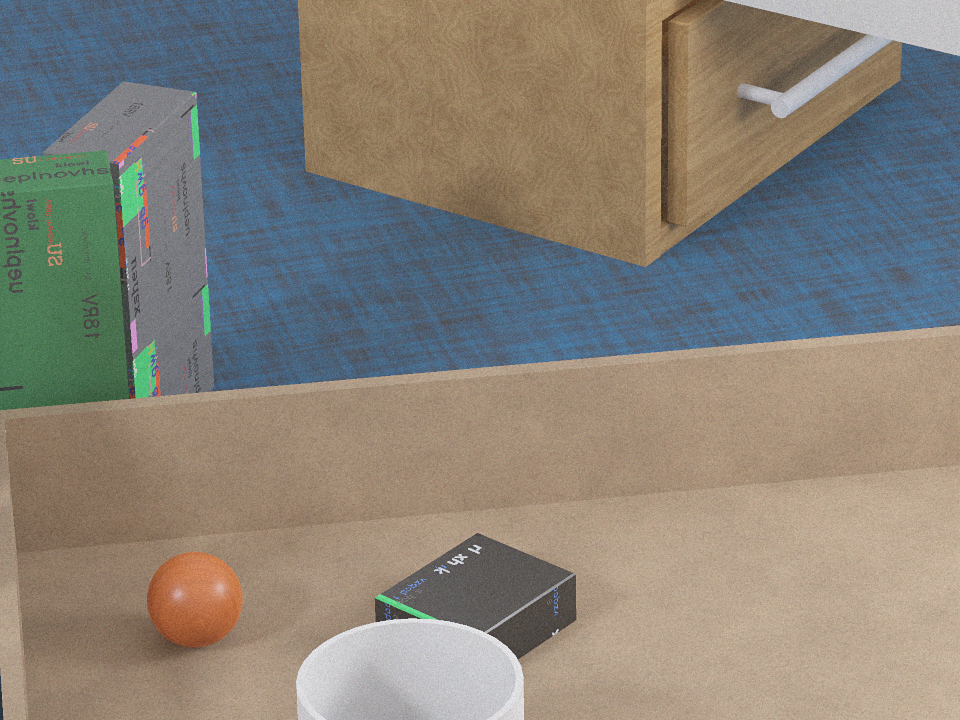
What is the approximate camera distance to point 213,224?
6.645 feet

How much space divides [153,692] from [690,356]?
305mm

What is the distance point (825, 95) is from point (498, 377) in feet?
1.44

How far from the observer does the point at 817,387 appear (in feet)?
5.71

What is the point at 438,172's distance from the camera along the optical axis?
6.648ft

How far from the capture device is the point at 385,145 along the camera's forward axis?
6.695ft

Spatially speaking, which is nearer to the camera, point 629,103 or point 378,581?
point 378,581

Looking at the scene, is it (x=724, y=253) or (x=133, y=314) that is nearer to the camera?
(x=133, y=314)

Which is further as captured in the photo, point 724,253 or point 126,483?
point 724,253

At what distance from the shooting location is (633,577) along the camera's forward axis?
1.69 meters

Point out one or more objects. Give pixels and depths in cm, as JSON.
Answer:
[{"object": "box", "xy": [487, 594], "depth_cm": 162.9}]

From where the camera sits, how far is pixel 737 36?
1966 millimetres

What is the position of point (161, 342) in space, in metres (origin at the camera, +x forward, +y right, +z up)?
(1.790, -0.156, 0.009)

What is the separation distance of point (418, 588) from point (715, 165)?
1.425ft

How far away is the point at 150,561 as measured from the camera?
1.71 meters

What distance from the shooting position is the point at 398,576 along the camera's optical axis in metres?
1.69

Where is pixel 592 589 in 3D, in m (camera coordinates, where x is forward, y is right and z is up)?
(1.679, 0.052, -0.105)

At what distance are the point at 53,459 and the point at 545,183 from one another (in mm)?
398
